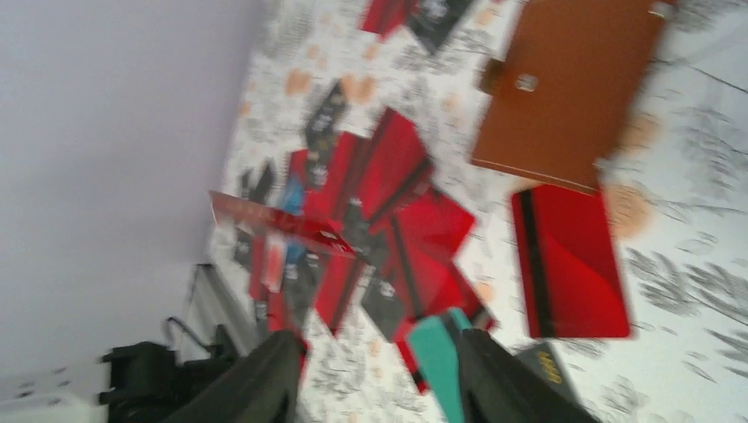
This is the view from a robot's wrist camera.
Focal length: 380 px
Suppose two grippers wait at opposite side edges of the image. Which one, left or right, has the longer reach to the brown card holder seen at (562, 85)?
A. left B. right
A
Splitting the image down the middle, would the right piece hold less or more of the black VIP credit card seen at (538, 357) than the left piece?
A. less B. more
B
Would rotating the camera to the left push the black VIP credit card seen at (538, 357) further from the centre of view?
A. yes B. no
A
